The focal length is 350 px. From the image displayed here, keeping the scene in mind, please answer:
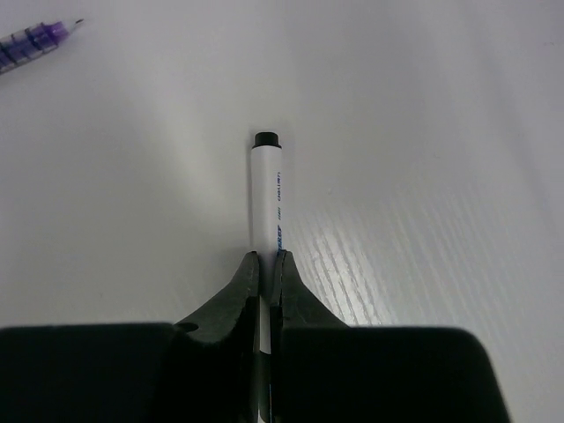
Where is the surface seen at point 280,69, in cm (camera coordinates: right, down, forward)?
(-0.1, -6.5, 15.6)

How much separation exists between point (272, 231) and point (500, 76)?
0.467ft

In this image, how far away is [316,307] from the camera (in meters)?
0.086

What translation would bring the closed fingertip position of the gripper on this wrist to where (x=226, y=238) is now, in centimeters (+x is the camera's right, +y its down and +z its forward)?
(-1.9, -0.9, 0.0)

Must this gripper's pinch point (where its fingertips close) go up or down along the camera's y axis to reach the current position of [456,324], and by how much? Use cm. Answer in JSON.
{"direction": "down", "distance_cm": 3.5}

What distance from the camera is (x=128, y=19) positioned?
5.69 inches

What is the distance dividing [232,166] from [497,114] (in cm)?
13.7

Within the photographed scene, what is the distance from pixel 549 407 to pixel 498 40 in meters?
0.190

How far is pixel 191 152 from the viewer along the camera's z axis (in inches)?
5.83

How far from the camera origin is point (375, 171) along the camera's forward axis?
16.3 cm

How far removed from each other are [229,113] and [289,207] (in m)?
0.049

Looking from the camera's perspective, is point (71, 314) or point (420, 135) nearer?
point (71, 314)

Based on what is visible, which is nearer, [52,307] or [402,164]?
[52,307]

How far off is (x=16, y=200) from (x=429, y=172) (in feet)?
0.588

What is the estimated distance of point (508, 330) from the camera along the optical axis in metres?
0.174

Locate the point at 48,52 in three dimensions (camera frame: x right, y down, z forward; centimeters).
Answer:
(-9.5, -6.5, 13.9)

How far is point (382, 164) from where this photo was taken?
16.3 centimetres

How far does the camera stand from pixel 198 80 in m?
0.149

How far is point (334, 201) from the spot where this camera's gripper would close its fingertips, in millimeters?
39

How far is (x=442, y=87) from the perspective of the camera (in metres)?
0.170

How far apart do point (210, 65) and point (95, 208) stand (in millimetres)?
77

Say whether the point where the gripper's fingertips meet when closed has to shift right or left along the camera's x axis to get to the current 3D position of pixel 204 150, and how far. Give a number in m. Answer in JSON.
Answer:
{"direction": "left", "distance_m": 0.029}

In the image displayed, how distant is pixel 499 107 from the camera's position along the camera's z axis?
0.576 feet

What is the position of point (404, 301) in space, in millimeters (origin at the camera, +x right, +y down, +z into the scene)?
(57, 41, 164)

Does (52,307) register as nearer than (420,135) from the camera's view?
Yes
